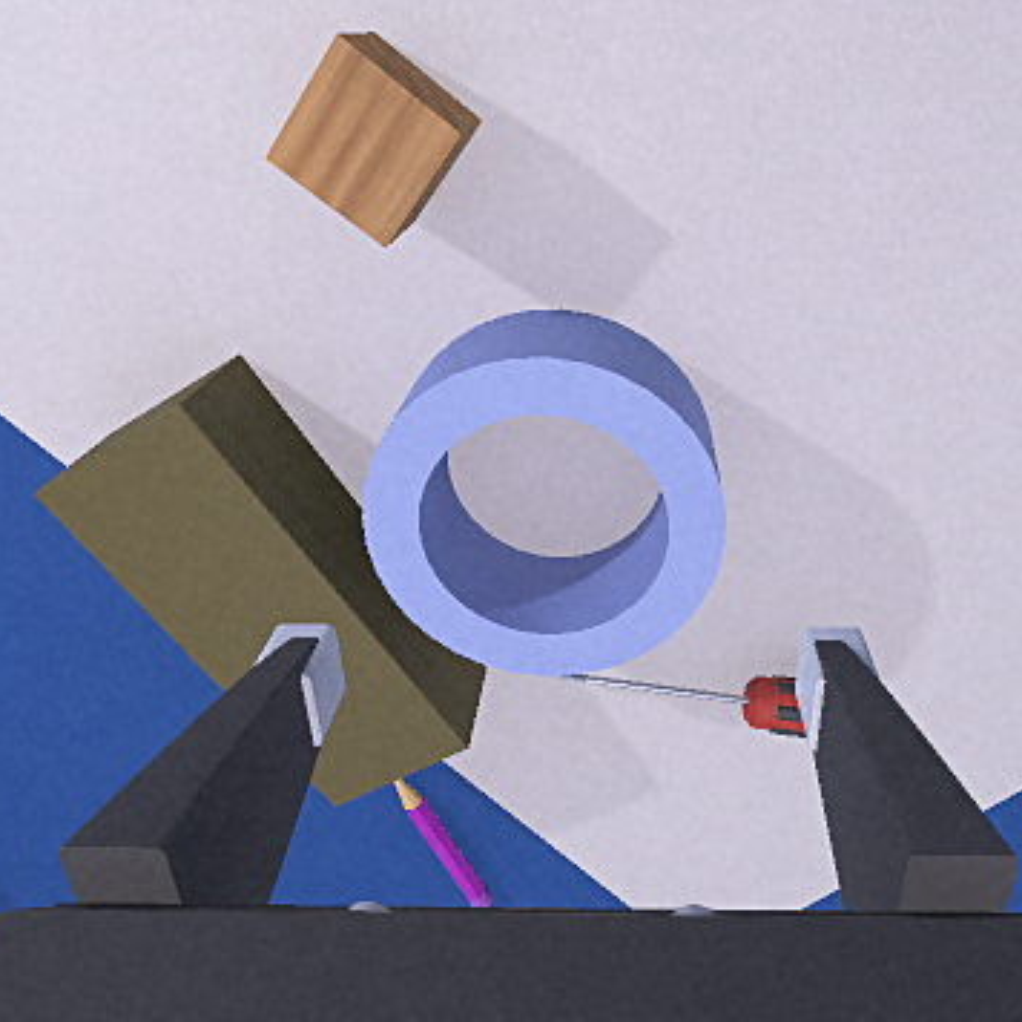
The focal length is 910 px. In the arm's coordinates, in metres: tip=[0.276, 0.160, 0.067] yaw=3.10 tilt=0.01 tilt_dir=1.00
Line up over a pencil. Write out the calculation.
Pencil: pixel (443, 845)
Spot straight below the gripper: (594, 408)
Error right in the picture ≈ -0.069 m
Error up in the picture ≈ -0.219 m
Picture right, in the arm's axes = (cos(yaw), sin(yaw)) = (cos(3.10), sin(3.10)) = (-0.999, 0.042)
Picture up, in the arm's axes = (-sin(yaw), cos(yaw)) = (-0.042, -0.999)
Move = error right × picture right + error up × picture up = -0.069 × (-0.999, 0.042) + (-0.219) × (-0.042, -0.999) = (0.078, 0.216) m
Goal = tip + move = (0.276, 0.160) + (0.078, 0.216) = (0.354, 0.376) m
Length of the move = √(0.078² + 0.216²) = 0.230 m
Lined up to begin with (within 0.02 m)? 0.230 ≥ 0.02, so no
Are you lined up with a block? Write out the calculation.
Block: pixel (371, 136)
Spot straight below the gripper: (594, 408)
Error right in the picture ≈ -0.057 m
Error up in the picture ≈ 0.070 m
Picture right, in the arm's axes = (cos(yaw), sin(yaw)) = (cos(3.10), sin(3.10)) = (-0.999, 0.042)
Picture up, in the arm's axes = (-sin(yaw), cos(yaw)) = (-0.042, -0.999)
Move = error right × picture right + error up × picture up = -0.057 × (-0.999, 0.042) + 0.070 × (-0.042, -0.999) = (0.054, -0.072) m
Goal = tip + move = (0.276, 0.160) + (0.054, -0.072) = (0.330, 0.088) m
Length of the move = √(0.054² + (-0.072)²) = 0.090 m
Lined up (within 0.02 m)? 0.090 ≥ 0.02, so no
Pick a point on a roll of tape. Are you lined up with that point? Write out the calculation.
Roll of tape: pixel (518, 587)
Spot straight below the gripper: (594, 408)
Error right in the picture ≈ -0.028 m
Error up in the picture ≈ -0.076 m
Picture right, in the arm's axes = (cos(yaw), sin(yaw)) = (cos(3.10), sin(3.10)) = (-0.999, 0.042)
Picture up, in the arm's axes = (-sin(yaw), cos(yaw)) = (-0.042, -0.999)
Move = error right × picture right + error up × picture up = -0.028 × (-0.999, 0.042) + (-0.076) × (-0.042, -0.999) = (0.031, 0.075) m
Goal = tip + move = (0.276, 0.160) + (0.031, 0.075) = (0.307, 0.235) m
Length of the move = √(0.031² + 0.075²) = 0.081 m
Lined up (within 0.02 m)? 0.081 ≥ 0.02, so no
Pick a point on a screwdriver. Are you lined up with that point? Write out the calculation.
Screwdriver: pixel (756, 696)
Spot straight below the gripper: (594, 408)
Error right in the picture ≈ 0.059 m
Error up in the picture ≈ -0.129 m
Picture right, in the arm's axes = (cos(yaw), sin(yaw)) = (cos(3.10), sin(3.10)) = (-0.999, 0.042)
Picture up, in the arm's axes = (-sin(yaw), cos(yaw)) = (-0.042, -0.999)
Move = error right × picture right + error up × picture up = 0.059 × (-0.999, 0.042) + (-0.129) × (-0.042, -0.999) = (-0.054, 0.131) m
Goal = tip + move = (0.276, 0.160) + (-0.054, 0.131) = (0.222, 0.291) m
Length of the move = √((-0.054)² + 0.131²) = 0.142 m
Lined up (within 0.02 m)? 0.142 ≥ 0.02, so no
